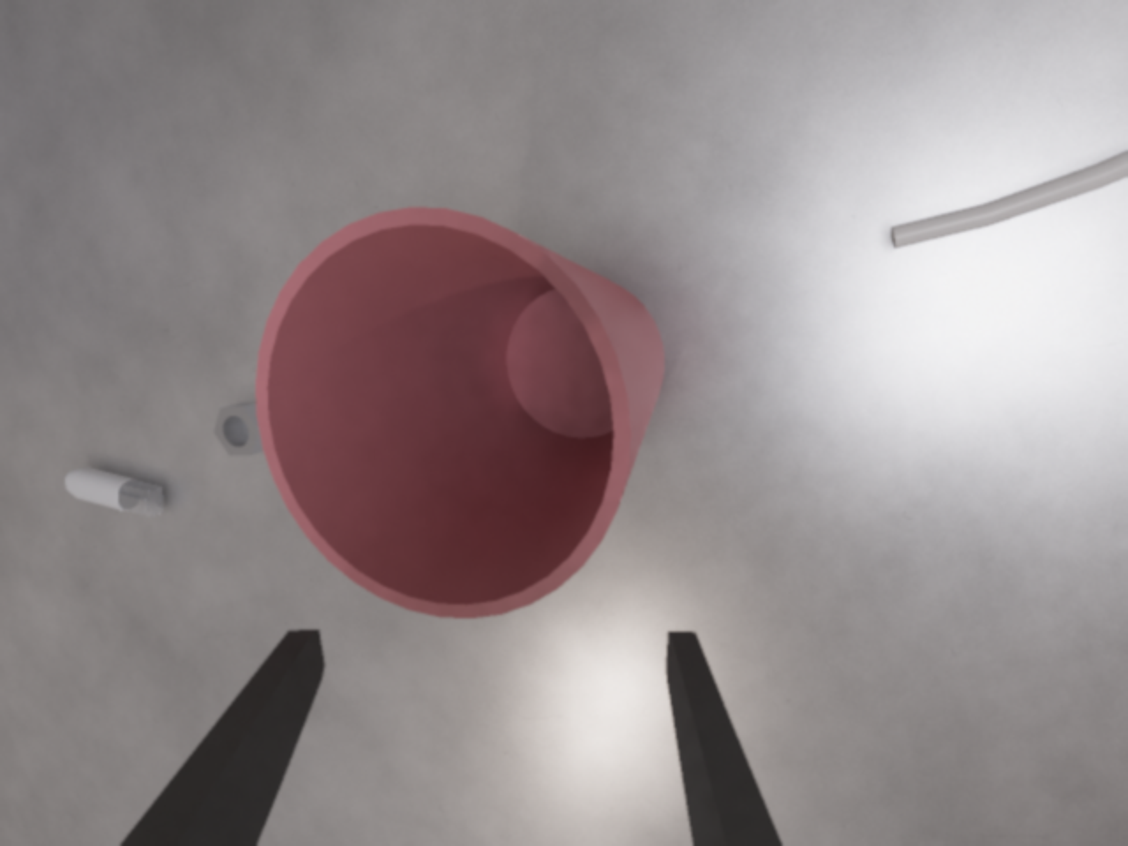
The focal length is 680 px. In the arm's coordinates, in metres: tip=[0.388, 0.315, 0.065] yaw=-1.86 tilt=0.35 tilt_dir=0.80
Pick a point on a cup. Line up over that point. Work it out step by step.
Cup: at (453, 408)
Spot straight below the gripper: (566, 558)
Error right in the picture ≈ -0.054 m
Error up in the picture ≈ 0.014 m
Picture right, in the arm's axes = (cos(yaw), sin(yaw)) = (cos(-1.86), sin(-1.86)) = (-0.285, -0.958)
Picture up, in the arm's axes = (-sin(yaw), cos(yaw)) = (0.958, -0.285)
Move = error right × picture right + error up × picture up = -0.054 × (-0.285, -0.958) + 0.014 × (0.958, -0.285) = (0.029, 0.048) m
Goal = tip + move = (0.388, 0.315) + (0.029, 0.048) = (0.417, 0.363) m
Length of the move = √(0.029² + 0.048²) = 0.056 m
Lined up before moving (within 0.02 m)? 0.056 ≥ 0.02, so no
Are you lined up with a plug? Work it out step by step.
Plug: at (115, 490)
Spot straight below the gripper: (566, 558)
Error right in the picture ≈ -0.230 m
Error up in the picture ≈ -0.037 m (measured parallel to the ground, though from here the point appears above the landing spot)
Picture right, in the arm's axes = (cos(yaw), sin(yaw)) = (cos(-1.86), sin(-1.86)) = (-0.285, -0.958)
Picture up, in the arm's axes = (-sin(yaw), cos(yaw)) = (0.958, -0.285)
Move = error right × picture right + error up × picture up = -0.230 × (-0.285, -0.958) + (-0.037) × (0.958, -0.285) = (0.030, 0.231) m
Goal = tip + move = (0.388, 0.315) + (0.030, 0.231) = (0.418, 0.546) m
Length of the move = √(0.030² + 0.231²) = 0.233 m
Lined up (within 0.02 m)? 0.233 ≥ 0.02, so no
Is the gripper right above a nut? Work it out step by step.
Nut: at (237, 432)
Spot straight below the gripper: (566, 558)
Error right in the picture ≈ -0.170 m
Error up in the picture ≈ -0.009 m (measured parallel to the ground, though from here the point appears above the landing spot)
Picture right, in the arm's axes = (cos(yaw), sin(yaw)) = (cos(-1.86), sin(-1.86)) = (-0.285, -0.958)
Picture up, in the arm's axes = (-sin(yaw), cos(yaw)) = (0.958, -0.285)
Move = error right × picture right + error up × picture up = -0.170 × (-0.285, -0.958) + (-0.009) × (0.958, -0.285) = (0.040, 0.165) m
Goal = tip + move = (0.388, 0.315) + (0.040, 0.165) = (0.428, 0.480) m
Length of the move = √(0.040² + 0.165²) = 0.170 m
Lined up (within 0.02 m)? 0.170 ≥ 0.02, so no
